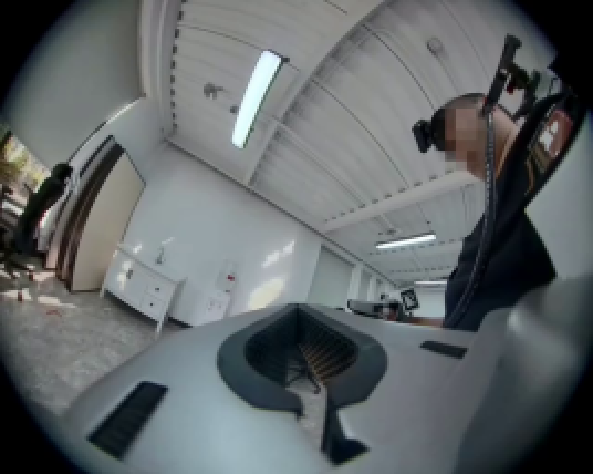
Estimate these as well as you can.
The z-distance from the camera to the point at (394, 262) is 3.94 m.
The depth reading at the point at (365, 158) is 1.56 m.
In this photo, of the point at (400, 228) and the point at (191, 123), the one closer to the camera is the point at (191, 123).
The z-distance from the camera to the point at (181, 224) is 1.94 m.
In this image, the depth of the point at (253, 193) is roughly 2.75 m.
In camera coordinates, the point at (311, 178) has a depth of 2.18 m.
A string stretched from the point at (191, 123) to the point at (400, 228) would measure 4.42 m.
